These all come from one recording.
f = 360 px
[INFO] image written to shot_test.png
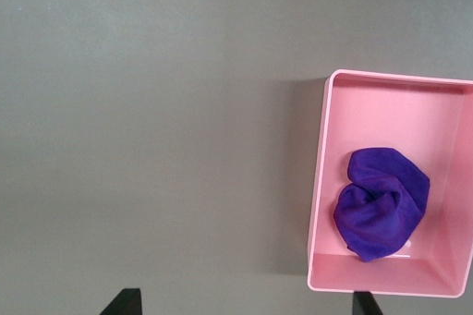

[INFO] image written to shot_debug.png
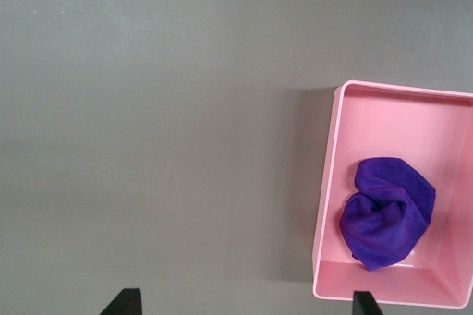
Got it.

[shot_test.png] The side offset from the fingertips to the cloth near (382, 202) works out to 18.1 centimetres right.
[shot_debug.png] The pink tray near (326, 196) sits 34.4 centimetres from the gripper's fingertips.
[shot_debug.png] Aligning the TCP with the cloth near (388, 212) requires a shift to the right.
